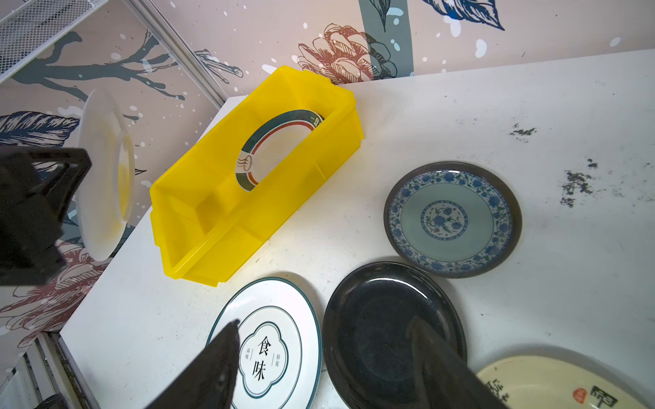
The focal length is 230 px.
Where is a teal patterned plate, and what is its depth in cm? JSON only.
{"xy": [451, 208], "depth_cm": 30.2}
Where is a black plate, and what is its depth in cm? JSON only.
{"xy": [387, 293], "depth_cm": 27.9}
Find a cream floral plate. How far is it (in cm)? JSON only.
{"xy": [535, 382], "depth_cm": 20.0}
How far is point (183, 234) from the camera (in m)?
0.41
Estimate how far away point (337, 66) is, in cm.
53.7
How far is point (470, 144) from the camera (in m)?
0.34
